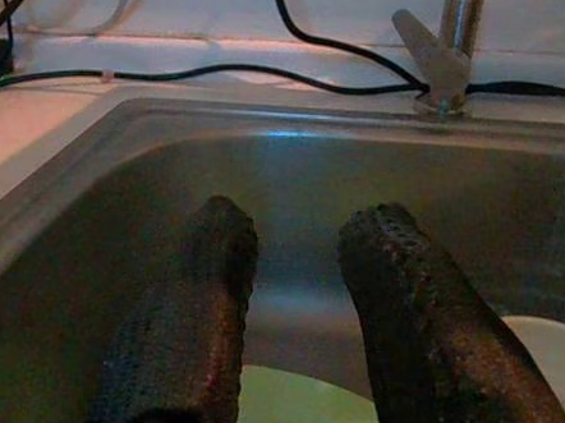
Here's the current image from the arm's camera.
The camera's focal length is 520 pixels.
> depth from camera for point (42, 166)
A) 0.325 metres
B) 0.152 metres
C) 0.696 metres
A
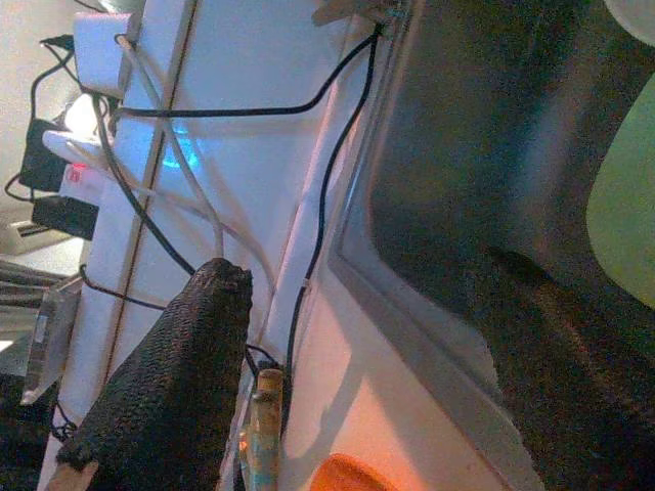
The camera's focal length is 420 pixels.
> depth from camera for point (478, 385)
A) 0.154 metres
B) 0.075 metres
A
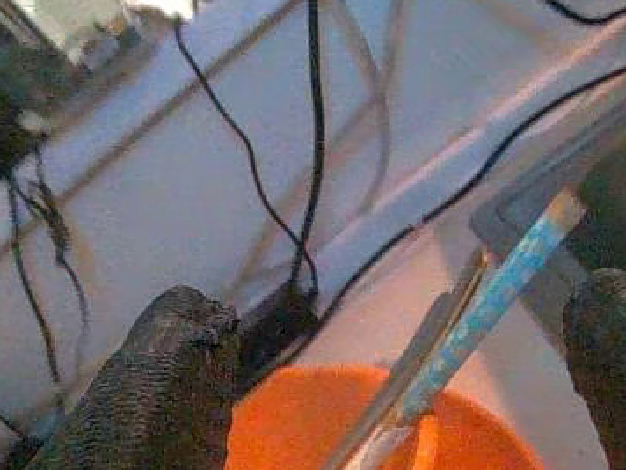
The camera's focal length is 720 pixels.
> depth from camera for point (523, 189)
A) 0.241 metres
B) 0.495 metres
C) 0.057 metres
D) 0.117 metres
B
